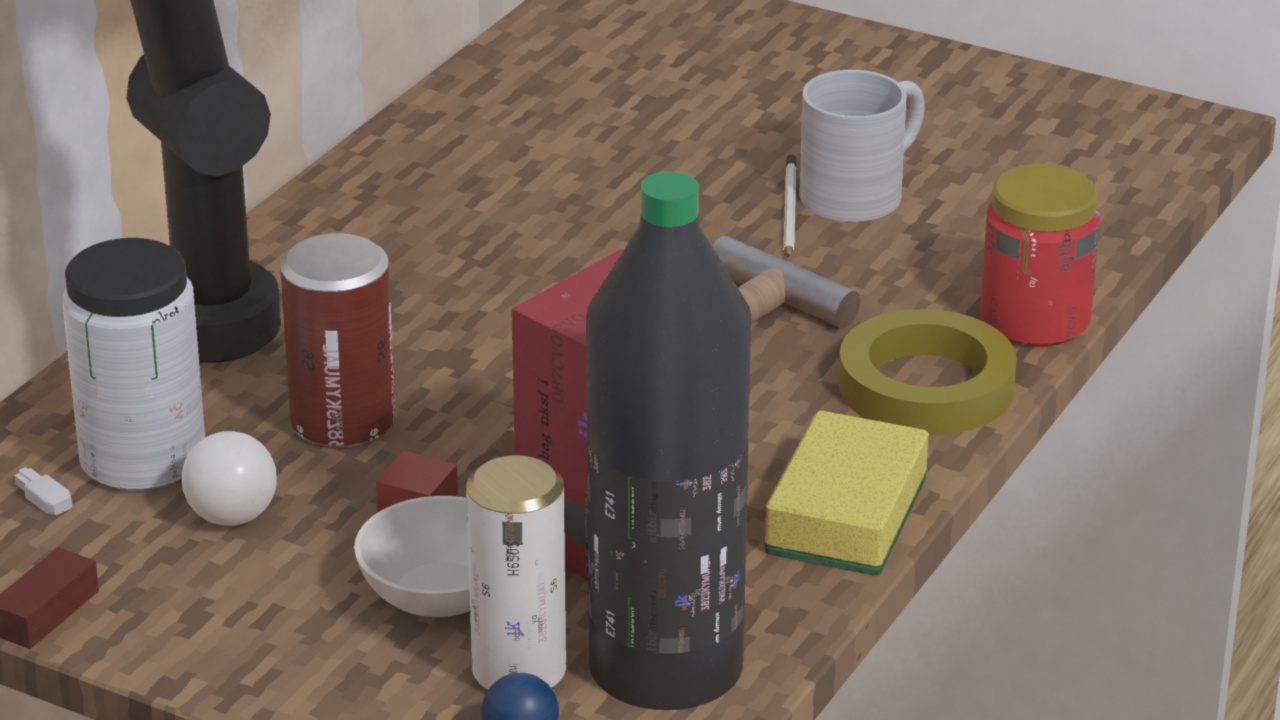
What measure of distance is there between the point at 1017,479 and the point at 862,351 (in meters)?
0.63

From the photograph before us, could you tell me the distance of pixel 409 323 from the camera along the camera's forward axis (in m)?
2.19

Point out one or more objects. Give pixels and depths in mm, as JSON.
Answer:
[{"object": "can", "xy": [338, 340], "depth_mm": 2021}, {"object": "pencil", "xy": [790, 204], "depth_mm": 2316}]

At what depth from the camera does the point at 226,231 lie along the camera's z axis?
6.961 ft

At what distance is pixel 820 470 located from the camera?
1.99 m

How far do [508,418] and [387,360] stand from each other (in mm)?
93

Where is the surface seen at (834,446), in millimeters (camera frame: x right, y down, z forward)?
(118, 52, 2007)

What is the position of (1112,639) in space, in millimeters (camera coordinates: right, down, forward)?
(393, 232, 2750)

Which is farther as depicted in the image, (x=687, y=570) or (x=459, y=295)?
(x=459, y=295)

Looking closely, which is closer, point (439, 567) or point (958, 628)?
point (439, 567)

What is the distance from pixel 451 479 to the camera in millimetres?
1987

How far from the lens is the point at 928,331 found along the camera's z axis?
7.060ft

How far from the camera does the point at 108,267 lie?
1979 mm

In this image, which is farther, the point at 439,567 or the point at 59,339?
the point at 59,339

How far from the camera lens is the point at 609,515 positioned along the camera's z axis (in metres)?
1.79

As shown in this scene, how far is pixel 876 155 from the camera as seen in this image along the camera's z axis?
228.5 cm

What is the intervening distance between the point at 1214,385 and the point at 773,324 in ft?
1.74

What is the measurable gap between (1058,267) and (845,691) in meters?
0.87
